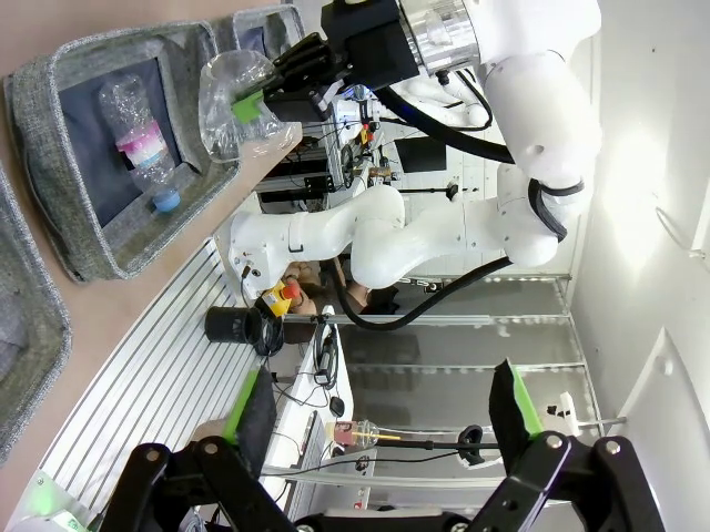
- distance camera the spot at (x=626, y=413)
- 228.1 centimetres
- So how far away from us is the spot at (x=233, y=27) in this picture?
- 48.9 centimetres
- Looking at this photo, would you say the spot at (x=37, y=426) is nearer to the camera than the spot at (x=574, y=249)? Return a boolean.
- true
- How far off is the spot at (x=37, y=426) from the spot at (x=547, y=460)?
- 40.6 centimetres
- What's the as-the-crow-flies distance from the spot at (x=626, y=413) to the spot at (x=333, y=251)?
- 261.8 centimetres
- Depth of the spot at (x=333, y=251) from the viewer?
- 87.8 centimetres
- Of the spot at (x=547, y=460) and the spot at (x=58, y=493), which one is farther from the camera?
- the spot at (x=58, y=493)
